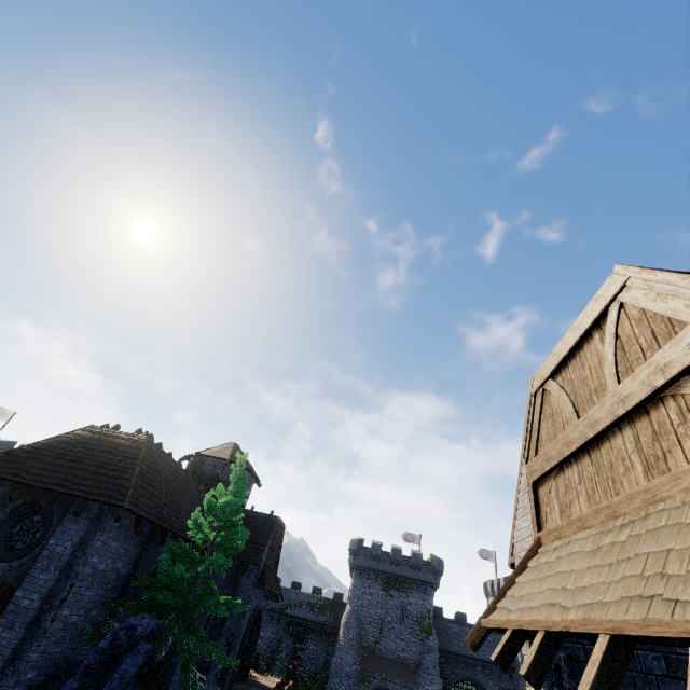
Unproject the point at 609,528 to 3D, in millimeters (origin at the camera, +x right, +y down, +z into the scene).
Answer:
(3234, 2246, 4215)

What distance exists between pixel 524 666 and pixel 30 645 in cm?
1423

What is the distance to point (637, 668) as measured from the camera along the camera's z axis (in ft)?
11.9

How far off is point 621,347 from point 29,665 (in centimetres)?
1701

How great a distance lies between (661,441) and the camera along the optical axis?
151 inches

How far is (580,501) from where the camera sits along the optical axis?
5109mm

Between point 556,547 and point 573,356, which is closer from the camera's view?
point 556,547

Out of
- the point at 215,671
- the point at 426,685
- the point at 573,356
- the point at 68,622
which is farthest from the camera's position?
the point at 426,685

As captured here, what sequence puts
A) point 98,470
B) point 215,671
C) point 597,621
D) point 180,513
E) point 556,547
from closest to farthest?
1. point 597,621
2. point 556,547
3. point 98,470
4. point 180,513
5. point 215,671

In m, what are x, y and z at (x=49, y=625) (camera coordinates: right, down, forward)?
(-9.15, 8.68, 10.66)

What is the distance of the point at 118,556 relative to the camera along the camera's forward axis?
1318 cm

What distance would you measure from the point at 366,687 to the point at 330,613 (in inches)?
308

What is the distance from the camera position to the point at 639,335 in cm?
443

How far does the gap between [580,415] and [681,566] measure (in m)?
2.97

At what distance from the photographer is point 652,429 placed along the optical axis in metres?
4.00

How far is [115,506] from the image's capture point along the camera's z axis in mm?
12359

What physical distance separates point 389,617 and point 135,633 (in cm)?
3892

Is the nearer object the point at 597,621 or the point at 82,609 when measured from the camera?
the point at 597,621

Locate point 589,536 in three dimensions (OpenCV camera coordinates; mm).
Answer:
(3229, 2531, 4562)

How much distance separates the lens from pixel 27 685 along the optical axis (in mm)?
10180

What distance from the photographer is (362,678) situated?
3703cm

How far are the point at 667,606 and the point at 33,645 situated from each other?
15.8 metres

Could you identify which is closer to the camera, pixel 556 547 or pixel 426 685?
pixel 556 547
